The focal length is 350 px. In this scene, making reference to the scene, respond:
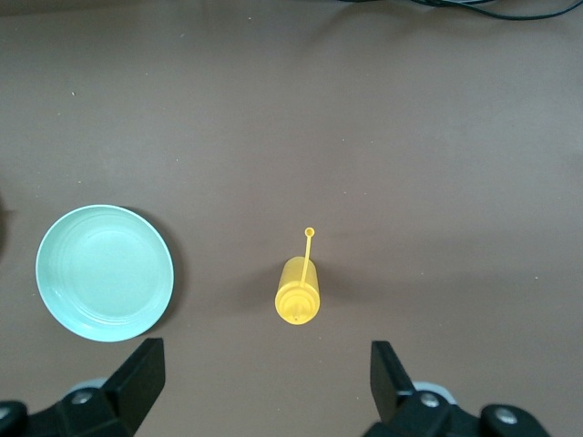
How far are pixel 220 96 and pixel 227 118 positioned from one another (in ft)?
0.11

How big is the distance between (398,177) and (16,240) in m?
0.57

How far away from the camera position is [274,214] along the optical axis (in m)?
0.51

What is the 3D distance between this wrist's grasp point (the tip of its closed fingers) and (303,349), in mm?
385

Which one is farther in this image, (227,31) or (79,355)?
(79,355)

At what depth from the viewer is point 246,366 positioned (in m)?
0.53

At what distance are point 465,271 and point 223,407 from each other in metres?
0.41

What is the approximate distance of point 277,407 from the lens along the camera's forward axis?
1.755 feet

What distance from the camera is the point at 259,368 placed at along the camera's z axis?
0.53 m

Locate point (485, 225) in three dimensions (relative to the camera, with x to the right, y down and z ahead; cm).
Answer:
(27.4, 0.8, 50.0)

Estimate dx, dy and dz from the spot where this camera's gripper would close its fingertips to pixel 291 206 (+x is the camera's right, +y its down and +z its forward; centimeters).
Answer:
(0.7, -8.0, 34.1)

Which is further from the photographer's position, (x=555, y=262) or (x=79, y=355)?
(x=79, y=355)

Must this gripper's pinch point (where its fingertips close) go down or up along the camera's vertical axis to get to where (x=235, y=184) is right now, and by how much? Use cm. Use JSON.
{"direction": "up", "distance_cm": 11.1}

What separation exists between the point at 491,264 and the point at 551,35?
322 mm

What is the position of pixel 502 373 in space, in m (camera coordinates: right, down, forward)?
(0.311, 0.229, 0.520)

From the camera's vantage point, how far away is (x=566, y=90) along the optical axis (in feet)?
1.58

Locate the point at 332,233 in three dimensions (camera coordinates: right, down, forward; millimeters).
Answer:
(56, 19, 507)

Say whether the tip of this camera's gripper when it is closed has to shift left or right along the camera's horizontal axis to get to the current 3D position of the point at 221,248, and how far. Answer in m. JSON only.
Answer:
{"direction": "left", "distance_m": 0.094}

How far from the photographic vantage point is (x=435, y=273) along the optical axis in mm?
508

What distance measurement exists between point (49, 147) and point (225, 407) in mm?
468

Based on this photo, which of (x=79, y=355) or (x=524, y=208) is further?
(x=79, y=355)

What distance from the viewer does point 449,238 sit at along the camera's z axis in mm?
503

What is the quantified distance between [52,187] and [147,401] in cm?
49.7

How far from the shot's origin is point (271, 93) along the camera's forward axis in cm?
49.1

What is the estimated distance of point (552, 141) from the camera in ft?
1.60
